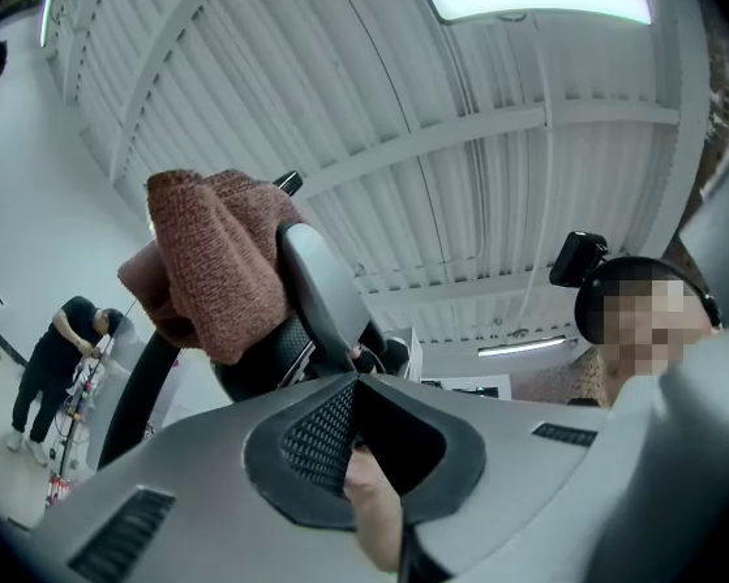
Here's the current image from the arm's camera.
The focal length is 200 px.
Straight-line distance, point [500, 270] to point [507, 183]? Measure in m. Just the number.
Answer:
0.90
Camera-to-point [406, 325] range? Measure in m. Just the number.
Answer:
2.87
checking depth order, point [500, 270] or point [507, 183] nearer the camera?
Answer:
point [507, 183]
How far from point [467, 114] is point [461, 324]? Measure in m. Just the number.
Answer:
2.43
What's the camera's distance to point [461, 324]? Measure in m. Just the number.
Answer:
2.59
Please estimate how far point [483, 240] lies from point [406, 325]. Measure in m. Just the number.
Answer:
1.71
Figure out whether point [532, 343] or point [483, 240] is nearer the camera.
Answer:
point [483, 240]
